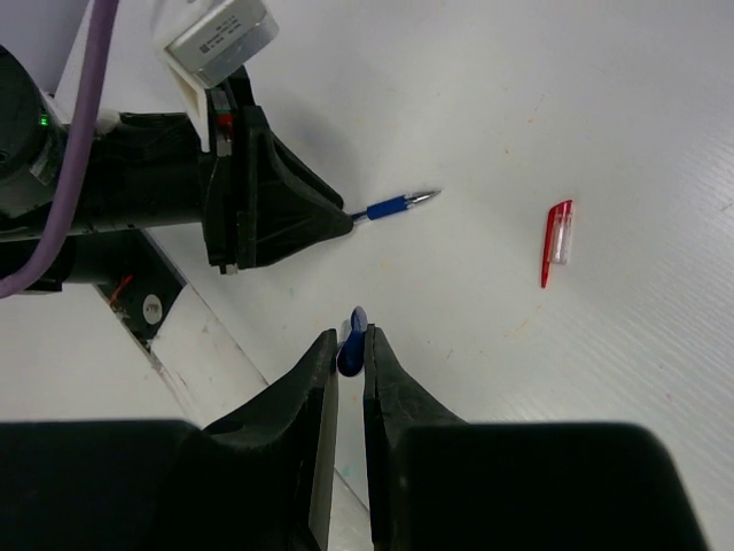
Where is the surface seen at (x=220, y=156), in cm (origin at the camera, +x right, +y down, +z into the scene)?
(-7.1, -5.9, 21.8)

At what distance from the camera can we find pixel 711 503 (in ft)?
0.724

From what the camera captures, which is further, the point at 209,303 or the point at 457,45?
the point at 209,303

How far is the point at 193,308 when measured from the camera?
424mm

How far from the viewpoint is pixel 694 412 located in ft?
0.737

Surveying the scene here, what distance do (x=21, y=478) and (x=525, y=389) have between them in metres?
0.268

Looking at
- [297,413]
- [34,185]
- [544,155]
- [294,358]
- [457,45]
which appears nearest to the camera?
[297,413]

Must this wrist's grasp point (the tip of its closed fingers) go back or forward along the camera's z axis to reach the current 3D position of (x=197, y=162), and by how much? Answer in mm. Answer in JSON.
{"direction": "forward", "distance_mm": 85}

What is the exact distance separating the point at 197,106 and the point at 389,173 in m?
0.146

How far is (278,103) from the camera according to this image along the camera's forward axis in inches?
14.69

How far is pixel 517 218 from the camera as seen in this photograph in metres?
0.271

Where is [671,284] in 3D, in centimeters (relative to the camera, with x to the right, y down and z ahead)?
(15.5, 0.3, 23.1)

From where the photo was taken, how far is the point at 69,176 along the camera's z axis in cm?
17.7

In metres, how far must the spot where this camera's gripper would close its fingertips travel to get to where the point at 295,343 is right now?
0.219

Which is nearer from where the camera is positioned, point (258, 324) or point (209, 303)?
point (258, 324)

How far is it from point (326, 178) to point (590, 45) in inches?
7.52

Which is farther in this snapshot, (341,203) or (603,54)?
(341,203)

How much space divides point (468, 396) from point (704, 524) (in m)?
0.130

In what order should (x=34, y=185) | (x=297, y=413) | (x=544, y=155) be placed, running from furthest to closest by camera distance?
(x=544, y=155)
(x=34, y=185)
(x=297, y=413)

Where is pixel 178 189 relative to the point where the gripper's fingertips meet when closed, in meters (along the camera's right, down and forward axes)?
(-0.094, -0.065, 0.086)

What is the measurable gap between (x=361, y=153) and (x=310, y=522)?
29.4 cm

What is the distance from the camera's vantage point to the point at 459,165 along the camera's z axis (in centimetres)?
29.1

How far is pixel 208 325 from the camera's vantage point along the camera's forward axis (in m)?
0.413

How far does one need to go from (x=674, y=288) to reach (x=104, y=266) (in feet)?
1.523

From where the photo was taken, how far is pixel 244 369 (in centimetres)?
38.8

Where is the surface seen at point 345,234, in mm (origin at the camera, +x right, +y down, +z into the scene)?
(-17, -32, 327)

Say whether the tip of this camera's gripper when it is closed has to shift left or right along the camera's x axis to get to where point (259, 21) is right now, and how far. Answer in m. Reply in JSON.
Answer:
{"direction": "left", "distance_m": 0.039}
